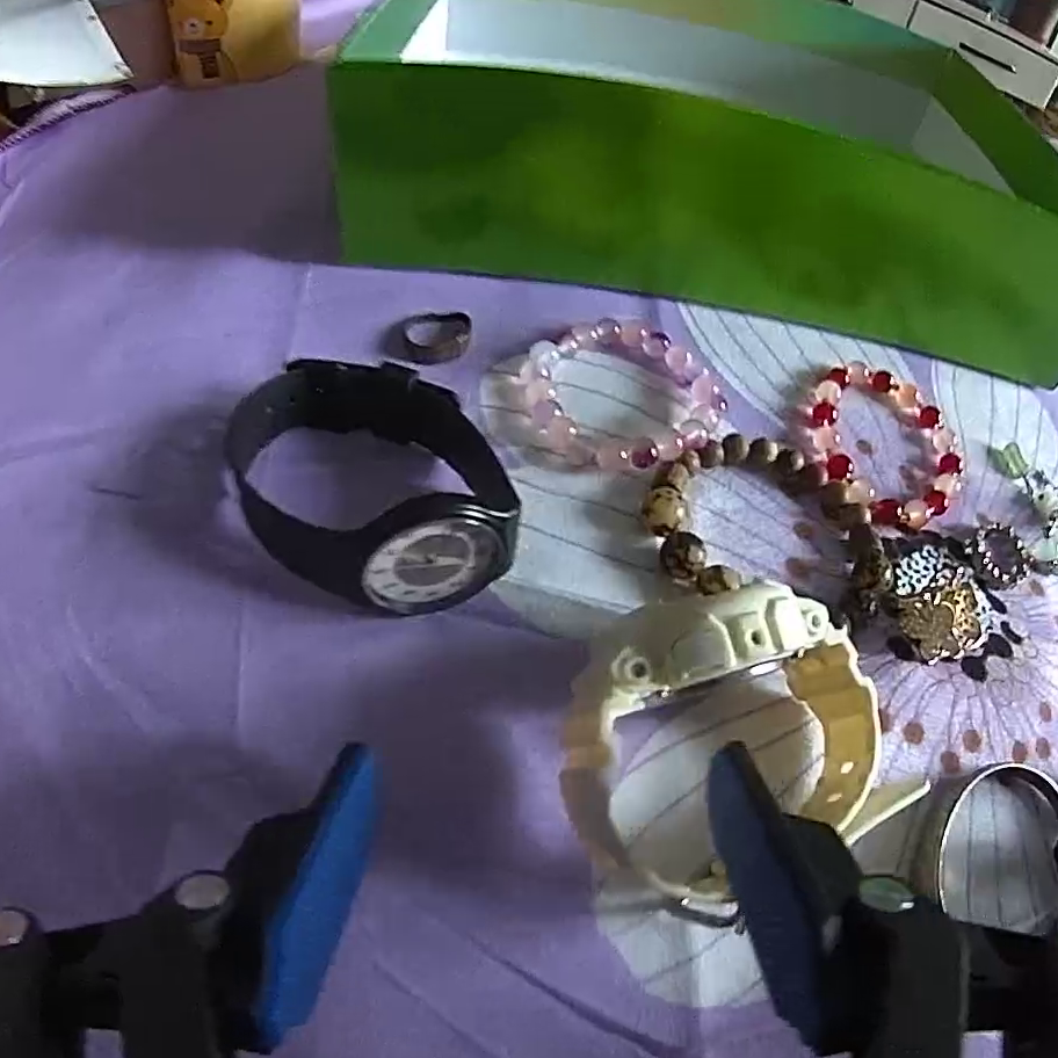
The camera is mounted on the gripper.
Operator: To start with the leftmost of the two items in the image, which should the arm pick up, the cream watch at <679, 646> or the beige bear-printed bottle at <222, 17>?
Robot: The beige bear-printed bottle
Operator: If you listed the objects in the order a Hebrew reader scans a line, which comes first, the beige bear-printed bottle at <222, 17> or the black watch at <427, 552>?
Robot: The black watch
Operator: Sweeping your gaze from the left side of the picture, which of the black watch at <427, 552> or the cream watch at <679, 646> would you notice earlier?
Robot: The black watch
Operator: If both were identical tools, which would look larger to this wrist camera, the beige bear-printed bottle at <222, 17> or the black watch at <427, 552>?
Robot: The black watch
